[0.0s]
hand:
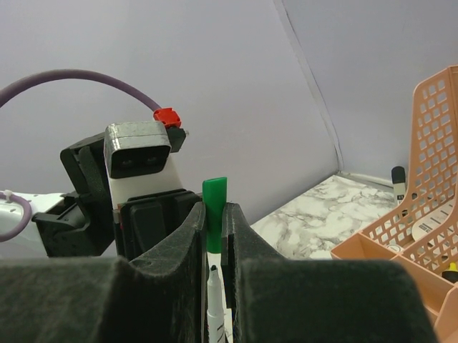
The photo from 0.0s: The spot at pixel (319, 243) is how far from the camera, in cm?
That's 62.9 centimeters.
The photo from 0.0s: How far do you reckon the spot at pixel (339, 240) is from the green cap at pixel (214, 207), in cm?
Around 55.6 centimeters.
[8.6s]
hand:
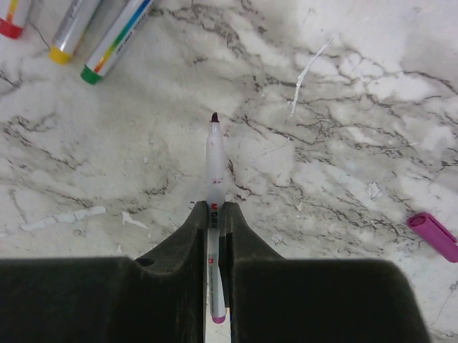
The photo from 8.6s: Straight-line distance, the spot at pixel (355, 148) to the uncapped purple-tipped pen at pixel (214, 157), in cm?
I get 8.8 centimeters.
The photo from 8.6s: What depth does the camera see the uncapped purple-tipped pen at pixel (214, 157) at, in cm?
Maybe 13.3 centimeters.
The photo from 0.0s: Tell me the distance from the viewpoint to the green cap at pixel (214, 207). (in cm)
The camera is 13.0 centimeters from the green cap at pixel (214, 207).
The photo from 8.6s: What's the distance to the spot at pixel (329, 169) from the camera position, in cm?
I'd estimate 17.1 centimeters.
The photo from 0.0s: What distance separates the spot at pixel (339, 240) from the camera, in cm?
The depth is 61.2 centimeters.
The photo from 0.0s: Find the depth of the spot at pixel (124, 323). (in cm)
Looks like 3.1 centimeters.
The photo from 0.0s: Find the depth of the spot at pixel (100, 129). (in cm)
About 67.1 centimeters.
